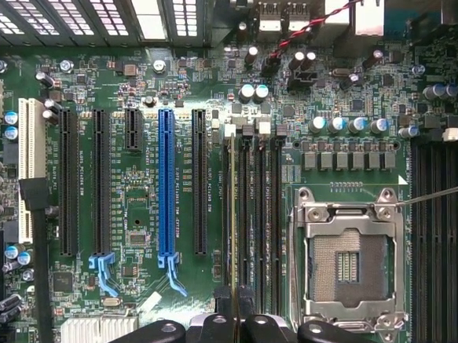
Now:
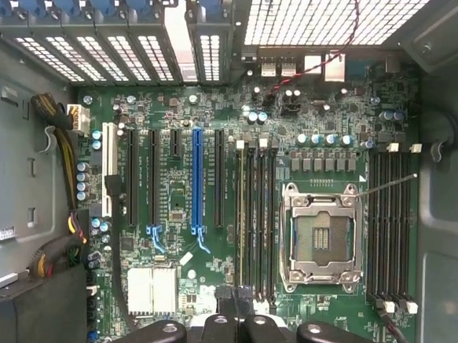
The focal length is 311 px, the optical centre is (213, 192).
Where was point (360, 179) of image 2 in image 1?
[400, 181]
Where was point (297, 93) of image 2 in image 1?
[311, 56]
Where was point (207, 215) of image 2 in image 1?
[181, 237]
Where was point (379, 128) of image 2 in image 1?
[424, 109]
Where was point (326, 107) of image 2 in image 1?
[353, 77]
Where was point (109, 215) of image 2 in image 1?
[30, 240]
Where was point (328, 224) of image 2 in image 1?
[357, 246]
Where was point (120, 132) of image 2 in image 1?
[47, 113]
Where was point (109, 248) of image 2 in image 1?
[34, 289]
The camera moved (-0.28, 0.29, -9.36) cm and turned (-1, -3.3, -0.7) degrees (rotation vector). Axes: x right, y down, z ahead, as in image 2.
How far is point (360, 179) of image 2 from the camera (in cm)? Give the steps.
In image 1: (400, 181)
Lens distortion: small
Corrected for the turn = (400, 181) rotated by (1, 3.3, 0.7) degrees = (426, 178)
Shift in x = 426 - 360 = 66 px
Pixels from centre = 426 - 213 = 213 px
Depth = (focal length * move right - pixels from centre * move ahead) / shift = (311 * (-0.28) - 213 * (-9.36)) / 66 = (-87.08 - (-1993.68)) / 66 = 1906.6 / 66 = 28.9 cm
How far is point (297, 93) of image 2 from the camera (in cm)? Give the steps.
In image 1: (311, 56)
Lens distortion: small
Corrected for the turn = (311, 56) rotated by (1, 3.3, 0.7) degrees = (334, 48)
Shift in y = 48 - 93 = -45 px
Pixels from centre = 48 - 192 = -144 px
Depth = (focal length * move down - pixels from centre * move ahead) / shift = (311 * 0.29 - (-144) * (-9.36)) / (-45) = (90.19 - 1347.84) / (-45) = -1257.65 / (-45) = 27.9 cm
